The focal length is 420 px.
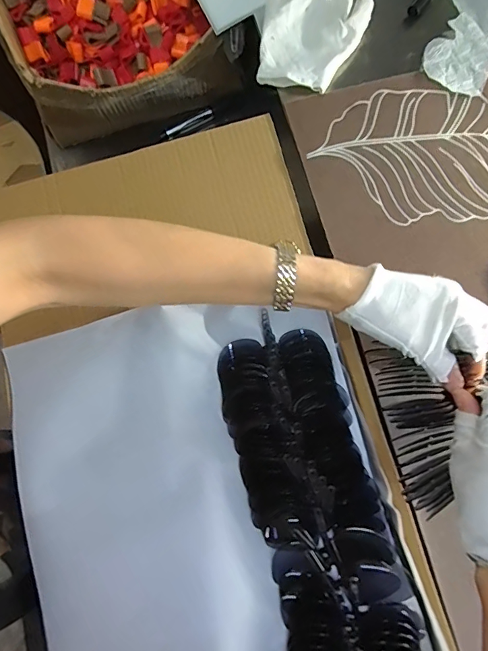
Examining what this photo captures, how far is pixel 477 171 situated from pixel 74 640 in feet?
1.87

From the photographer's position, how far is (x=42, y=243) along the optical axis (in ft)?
0.84

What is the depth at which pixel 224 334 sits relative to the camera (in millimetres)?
403

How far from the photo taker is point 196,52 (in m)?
0.49

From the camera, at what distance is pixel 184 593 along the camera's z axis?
351 mm

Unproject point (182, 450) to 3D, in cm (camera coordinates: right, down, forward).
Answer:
(-5.5, 11.1, 37.9)

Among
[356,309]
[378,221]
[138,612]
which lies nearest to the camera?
[356,309]

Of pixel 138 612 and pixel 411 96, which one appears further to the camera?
pixel 411 96

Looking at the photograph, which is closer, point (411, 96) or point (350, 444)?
point (350, 444)

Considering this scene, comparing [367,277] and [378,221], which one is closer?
[367,277]

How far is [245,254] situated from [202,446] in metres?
0.18

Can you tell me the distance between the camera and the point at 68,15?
1.852 feet

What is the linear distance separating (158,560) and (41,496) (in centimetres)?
12.1

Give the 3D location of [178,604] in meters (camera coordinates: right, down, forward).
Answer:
(-0.054, 0.228, 0.349)

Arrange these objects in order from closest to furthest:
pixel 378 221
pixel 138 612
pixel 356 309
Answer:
pixel 356 309 < pixel 138 612 < pixel 378 221

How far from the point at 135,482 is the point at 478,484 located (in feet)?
0.88

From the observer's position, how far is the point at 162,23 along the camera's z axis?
551mm

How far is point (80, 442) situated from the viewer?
0.38m

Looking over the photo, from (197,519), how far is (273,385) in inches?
5.27

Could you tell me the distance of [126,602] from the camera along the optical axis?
1.146 feet

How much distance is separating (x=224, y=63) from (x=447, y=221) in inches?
13.82

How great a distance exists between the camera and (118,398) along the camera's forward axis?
1.267 ft

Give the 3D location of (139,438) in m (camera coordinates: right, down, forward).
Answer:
(-0.093, 0.101, 0.379)
